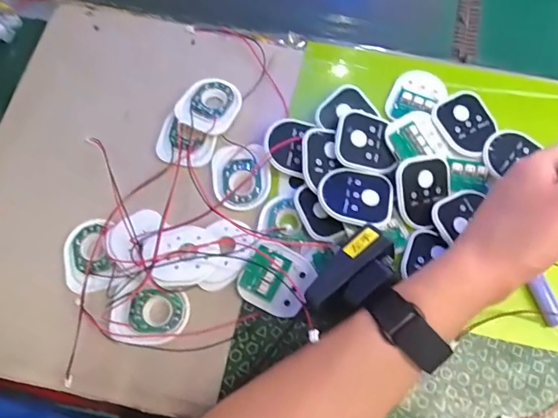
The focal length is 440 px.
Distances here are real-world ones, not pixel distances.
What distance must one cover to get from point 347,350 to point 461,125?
8.63 inches

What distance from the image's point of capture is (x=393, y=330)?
261mm

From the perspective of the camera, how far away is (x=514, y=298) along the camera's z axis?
13.03 inches

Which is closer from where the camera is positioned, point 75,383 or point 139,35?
point 75,383

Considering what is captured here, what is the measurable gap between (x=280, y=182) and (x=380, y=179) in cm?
8.3

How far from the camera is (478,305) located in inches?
10.38

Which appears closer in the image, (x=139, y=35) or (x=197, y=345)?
(x=197, y=345)

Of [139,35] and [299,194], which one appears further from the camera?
[139,35]

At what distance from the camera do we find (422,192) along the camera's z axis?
34.4 cm

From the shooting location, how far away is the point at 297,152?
36.4 centimetres

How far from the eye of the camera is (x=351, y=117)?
1.171ft

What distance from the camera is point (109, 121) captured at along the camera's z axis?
0.53 metres

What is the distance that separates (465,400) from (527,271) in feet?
0.38

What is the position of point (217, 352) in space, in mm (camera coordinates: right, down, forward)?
(-45, 107, 328)

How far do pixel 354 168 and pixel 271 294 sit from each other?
0.390 feet

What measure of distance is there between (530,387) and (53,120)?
1.615 feet

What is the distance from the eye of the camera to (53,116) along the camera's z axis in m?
0.46

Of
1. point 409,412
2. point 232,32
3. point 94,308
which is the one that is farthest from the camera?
point 232,32

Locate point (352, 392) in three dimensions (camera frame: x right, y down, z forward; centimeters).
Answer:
(4.4, 11.0, 26.0)

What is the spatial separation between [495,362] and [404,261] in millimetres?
98

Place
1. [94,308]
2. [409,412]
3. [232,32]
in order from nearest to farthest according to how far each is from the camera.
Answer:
[409,412] → [94,308] → [232,32]

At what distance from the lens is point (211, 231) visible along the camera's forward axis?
0.35 meters

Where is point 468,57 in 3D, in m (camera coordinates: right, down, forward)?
(0.185, -0.148, 0.423)
